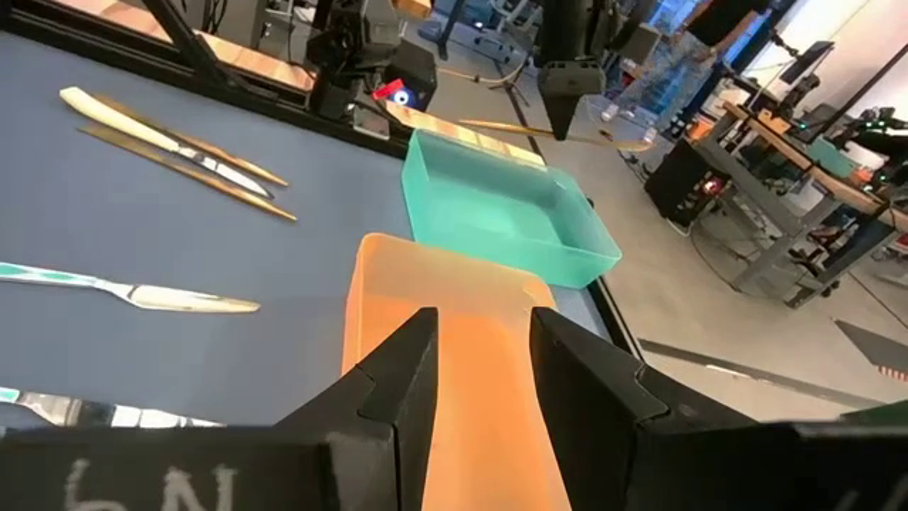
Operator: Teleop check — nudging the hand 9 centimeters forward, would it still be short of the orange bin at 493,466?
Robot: Yes
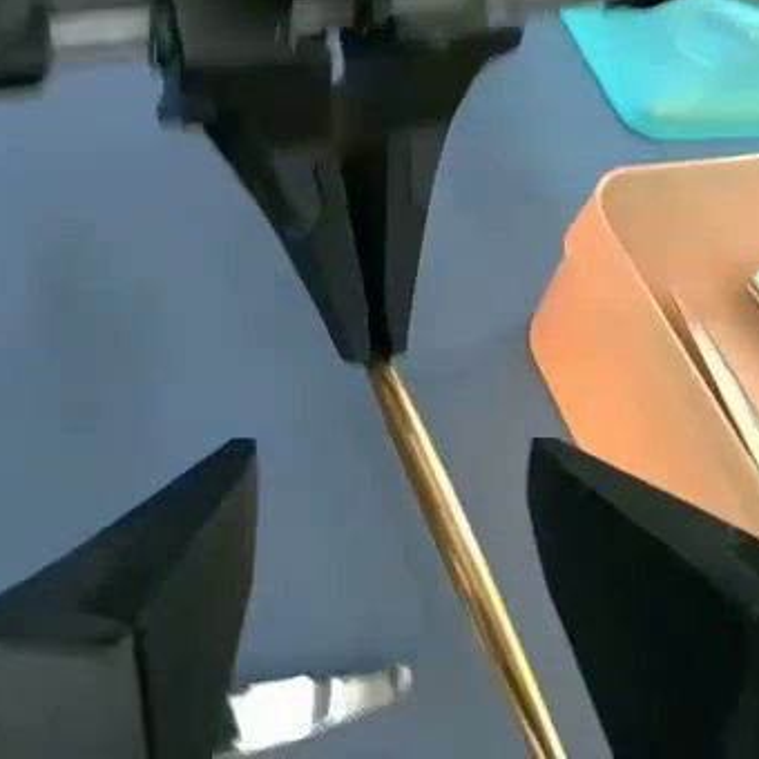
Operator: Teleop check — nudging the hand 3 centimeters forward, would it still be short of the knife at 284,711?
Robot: Yes
